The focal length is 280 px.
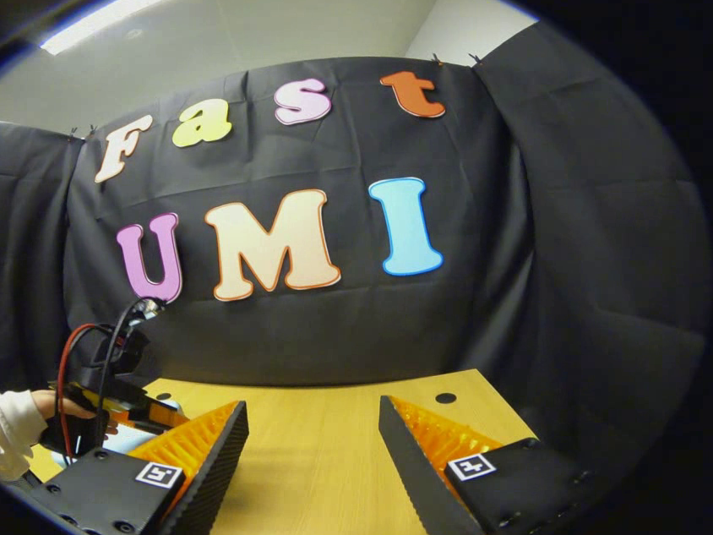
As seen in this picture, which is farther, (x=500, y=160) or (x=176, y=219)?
(x=500, y=160)

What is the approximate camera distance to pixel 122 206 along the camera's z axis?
704 millimetres

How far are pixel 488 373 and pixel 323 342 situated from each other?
57.7 centimetres

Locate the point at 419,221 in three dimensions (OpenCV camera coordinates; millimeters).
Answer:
(187, -155, 771)

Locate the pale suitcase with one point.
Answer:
(135, 439)

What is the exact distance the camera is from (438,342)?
2.501ft

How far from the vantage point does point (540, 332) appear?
0.746 meters

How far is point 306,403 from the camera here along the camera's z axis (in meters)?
0.661

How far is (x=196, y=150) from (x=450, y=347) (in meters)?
1.142

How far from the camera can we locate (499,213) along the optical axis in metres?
0.799

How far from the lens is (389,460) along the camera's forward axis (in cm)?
40.1

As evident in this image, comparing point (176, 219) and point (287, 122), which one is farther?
point (287, 122)

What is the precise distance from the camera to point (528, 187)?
80.1 cm

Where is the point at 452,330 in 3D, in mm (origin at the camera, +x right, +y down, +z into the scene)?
(296, 206, 765)

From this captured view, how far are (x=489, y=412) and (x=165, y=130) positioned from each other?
59.86 inches

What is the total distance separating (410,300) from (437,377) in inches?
11.60

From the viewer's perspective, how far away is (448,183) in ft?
2.604
